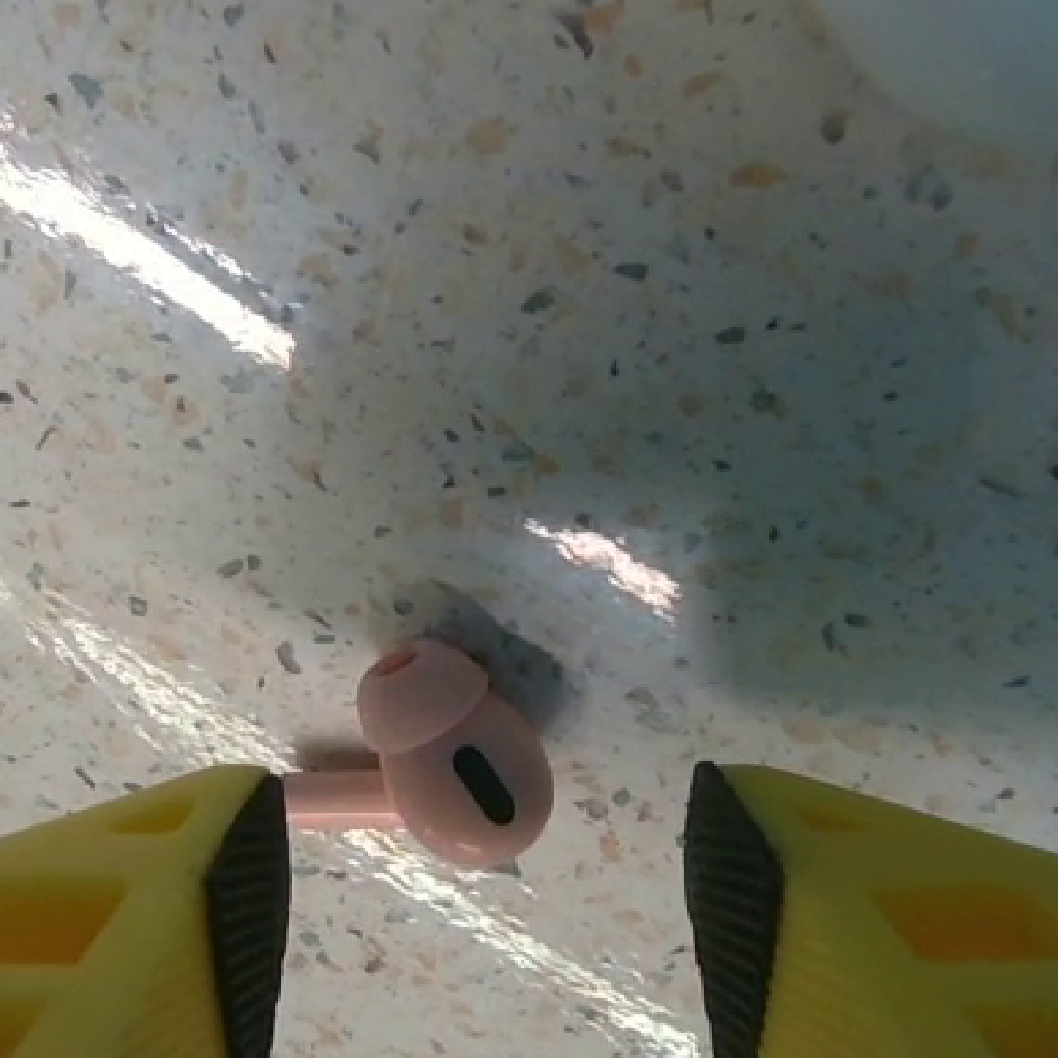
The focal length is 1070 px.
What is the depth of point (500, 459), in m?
0.098
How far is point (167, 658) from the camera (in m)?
0.115
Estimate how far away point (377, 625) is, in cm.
10.8
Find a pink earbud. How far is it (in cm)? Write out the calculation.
Position in the image: (462, 778)
Edges: (362, 727), (522, 850)
Size in pixels = √((522 - 362)² + (850 - 727)²) = 202 px
Actual size ≈ 1.9 cm
Depth = focal length · actual size / size in pixels = 1070 · 1.9 / 202 = 10.1 cm
